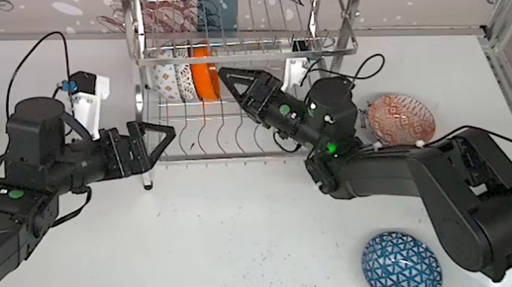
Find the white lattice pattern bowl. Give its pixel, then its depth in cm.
(186, 80), 100.5 cm
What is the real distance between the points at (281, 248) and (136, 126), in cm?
36.2
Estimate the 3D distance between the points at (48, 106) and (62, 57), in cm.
8.4
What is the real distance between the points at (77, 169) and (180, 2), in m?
0.61
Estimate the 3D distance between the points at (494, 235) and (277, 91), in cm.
39.0
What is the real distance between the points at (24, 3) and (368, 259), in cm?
85.0
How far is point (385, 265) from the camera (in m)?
0.90
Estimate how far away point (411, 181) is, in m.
0.61
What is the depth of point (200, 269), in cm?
91.0
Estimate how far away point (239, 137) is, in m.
1.01
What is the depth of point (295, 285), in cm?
89.1
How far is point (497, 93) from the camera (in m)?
1.16
